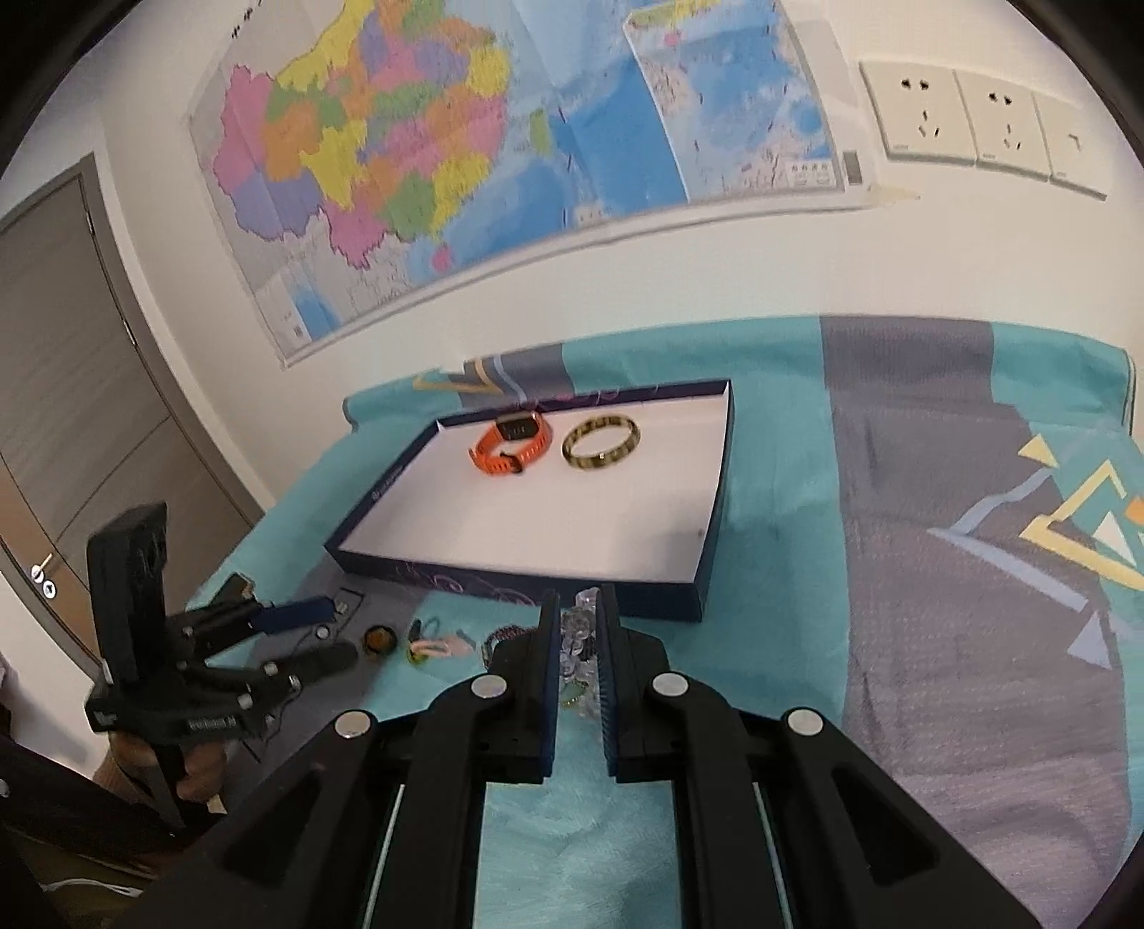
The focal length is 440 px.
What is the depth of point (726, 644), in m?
0.185
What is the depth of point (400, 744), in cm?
6.7
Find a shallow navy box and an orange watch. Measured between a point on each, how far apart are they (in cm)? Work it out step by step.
Shallow navy box: pixel (637, 524), depth ~ 26.5 cm
Orange watch: pixel (518, 427), depth ~ 38.5 cm
Gap across the image ~ 11.7 cm
Depth gap = 38.5 - 26.5 = 12.0 cm
Total distance = sqrt(gap across the image**2 + depth gap**2) = sqrt(11.7**2 + 12.0**2) = 16.8 cm
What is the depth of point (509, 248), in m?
0.393
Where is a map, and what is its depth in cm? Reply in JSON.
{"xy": [379, 149], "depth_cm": 34.3}
